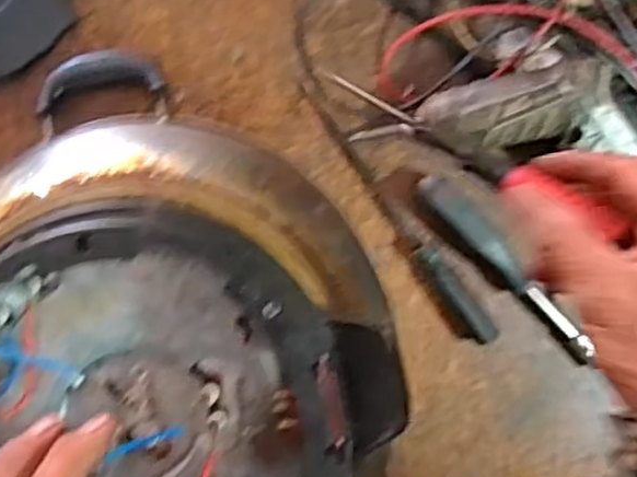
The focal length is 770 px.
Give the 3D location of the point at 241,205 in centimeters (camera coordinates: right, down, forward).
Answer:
(-4.2, -1.8, 41.7)

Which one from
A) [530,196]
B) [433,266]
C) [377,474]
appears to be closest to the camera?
[530,196]

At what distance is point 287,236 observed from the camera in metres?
0.42

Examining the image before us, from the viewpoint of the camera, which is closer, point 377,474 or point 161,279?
point 161,279

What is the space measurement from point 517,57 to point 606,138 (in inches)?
3.35

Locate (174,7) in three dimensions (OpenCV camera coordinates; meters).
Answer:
(-0.105, -0.169, 0.539)

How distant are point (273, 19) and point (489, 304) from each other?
250 mm

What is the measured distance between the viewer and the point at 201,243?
35.0 centimetres

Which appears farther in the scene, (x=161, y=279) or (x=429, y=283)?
(x=429, y=283)

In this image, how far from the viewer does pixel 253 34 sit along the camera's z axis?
1.766 feet

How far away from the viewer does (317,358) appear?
1.180 ft

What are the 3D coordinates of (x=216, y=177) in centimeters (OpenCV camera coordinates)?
(-5.8, -3.4, 43.2)

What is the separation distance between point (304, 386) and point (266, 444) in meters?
0.06

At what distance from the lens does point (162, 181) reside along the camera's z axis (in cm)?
41.5

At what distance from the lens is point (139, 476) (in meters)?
0.40

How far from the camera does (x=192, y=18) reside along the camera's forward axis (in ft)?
1.77

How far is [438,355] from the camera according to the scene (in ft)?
1.86

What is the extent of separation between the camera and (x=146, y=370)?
0.39m

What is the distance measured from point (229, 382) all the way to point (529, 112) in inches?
10.47

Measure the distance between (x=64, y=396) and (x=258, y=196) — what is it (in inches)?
5.79

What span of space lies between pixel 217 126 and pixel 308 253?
0.15m

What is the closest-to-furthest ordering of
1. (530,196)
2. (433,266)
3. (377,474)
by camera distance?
1. (530,196)
2. (377,474)
3. (433,266)
